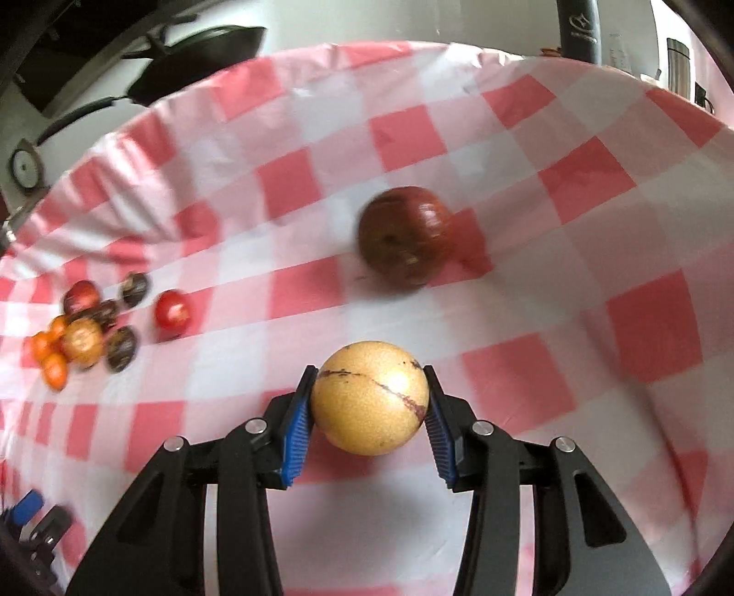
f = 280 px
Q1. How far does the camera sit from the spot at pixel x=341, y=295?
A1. roughly 19.4 cm

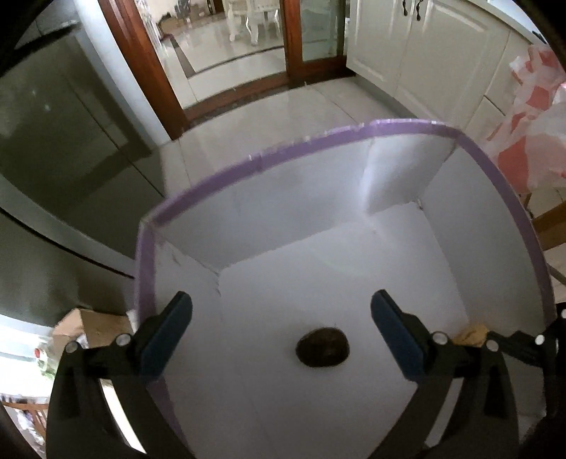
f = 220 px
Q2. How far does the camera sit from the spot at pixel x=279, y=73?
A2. roughly 110.5 cm

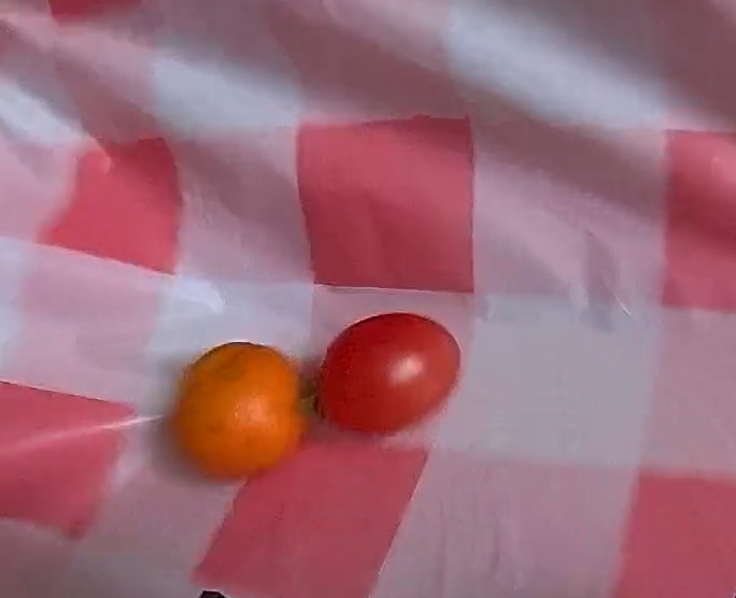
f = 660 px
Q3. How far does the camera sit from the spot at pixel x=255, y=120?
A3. roughly 21.4 cm

